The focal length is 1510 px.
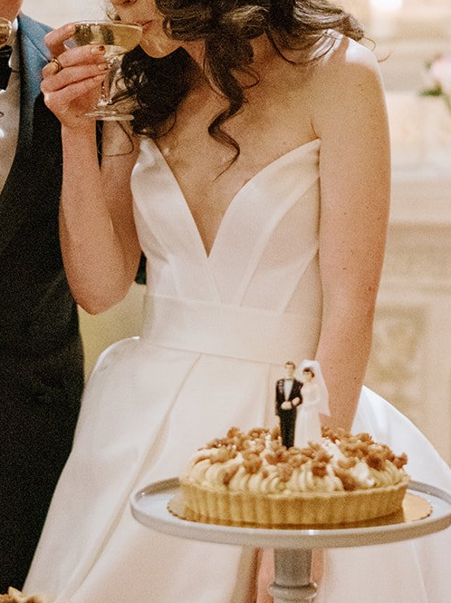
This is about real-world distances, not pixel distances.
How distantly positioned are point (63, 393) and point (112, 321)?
87 cm

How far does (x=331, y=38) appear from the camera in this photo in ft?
7.25

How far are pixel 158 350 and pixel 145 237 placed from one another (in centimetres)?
17

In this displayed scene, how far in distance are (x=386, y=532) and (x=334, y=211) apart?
2.58 feet

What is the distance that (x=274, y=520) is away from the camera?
56.1 inches

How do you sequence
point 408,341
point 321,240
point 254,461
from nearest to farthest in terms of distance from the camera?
point 254,461 < point 321,240 < point 408,341

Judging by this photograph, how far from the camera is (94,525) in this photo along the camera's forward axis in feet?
6.93

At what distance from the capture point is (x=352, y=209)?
2073 mm

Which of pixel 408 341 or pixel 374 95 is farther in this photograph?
pixel 408 341

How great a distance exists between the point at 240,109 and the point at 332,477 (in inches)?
35.0

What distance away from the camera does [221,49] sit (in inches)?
85.8

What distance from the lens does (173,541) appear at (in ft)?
6.77

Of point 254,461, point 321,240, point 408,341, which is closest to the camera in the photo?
point 254,461

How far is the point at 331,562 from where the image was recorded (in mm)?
2078

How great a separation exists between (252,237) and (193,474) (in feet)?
2.33

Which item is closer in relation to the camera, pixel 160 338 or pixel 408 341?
pixel 160 338

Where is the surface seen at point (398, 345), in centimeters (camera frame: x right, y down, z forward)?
(61, 15, 528)

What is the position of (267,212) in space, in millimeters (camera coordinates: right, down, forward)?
(60, -127, 2159)

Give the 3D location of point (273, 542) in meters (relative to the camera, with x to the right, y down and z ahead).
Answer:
(0.04, 0.21, 1.34)

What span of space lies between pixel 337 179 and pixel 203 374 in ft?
1.14

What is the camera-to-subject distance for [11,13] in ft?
6.89

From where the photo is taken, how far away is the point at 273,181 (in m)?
2.16
